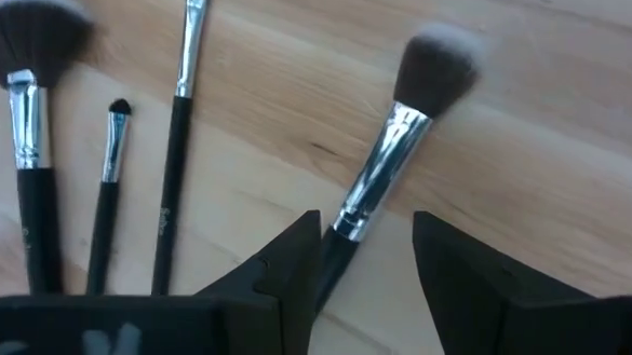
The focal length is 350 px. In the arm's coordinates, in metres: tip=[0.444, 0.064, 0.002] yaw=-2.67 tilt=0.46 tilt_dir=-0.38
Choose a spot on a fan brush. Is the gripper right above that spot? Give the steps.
Fan brush: pixel (28, 128)
Where the gripper would land: (372, 217)
Error right in the image ≈ -0.160 m
Error up in the image ≈ 0.032 m
Image right, in the arm's axes = (cos(yaw), sin(yaw)) = (cos(-2.67), sin(-2.67)) = (-0.891, -0.454)
Image up, in the arm's axes = (-sin(yaw), cos(yaw)) = (0.454, -0.891)
Move = error right · image right + error up · image up = -0.160 · (-0.891, -0.454) + 0.032 · (0.454, -0.891) = (0.157, 0.044) m
New position = tip + move = (0.444, 0.064) + (0.157, 0.044) = (0.601, 0.108) m
Length of the move = √(0.157² + 0.044²) = 0.163 m
Lined up (within 0.02 m)? 0.163 ≥ 0.02, so no
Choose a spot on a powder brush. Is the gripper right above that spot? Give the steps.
Powder brush: pixel (389, 161)
Where the gripper would land: (372, 217)
Error right in the image ≈ 0.006 m
Error up in the image ≈ 0.018 m
Image right, in the arm's axes = (cos(yaw), sin(yaw)) = (cos(-2.67), sin(-2.67)) = (-0.891, -0.454)
Image up, in the arm's axes = (-sin(yaw), cos(yaw)) = (0.454, -0.891)
Move = error right · image right + error up · image up = 0.006 · (-0.891, -0.454) + 0.018 · (0.454, -0.891) = (0.003, -0.019) m
New position = tip + move = (0.444, 0.064) + (0.003, -0.019) = (0.447, 0.045) m
Length of the move = √(0.003² + (-0.019)²) = 0.019 m
Lined up (within 0.02 m)? 0.019 < 0.02, so yes
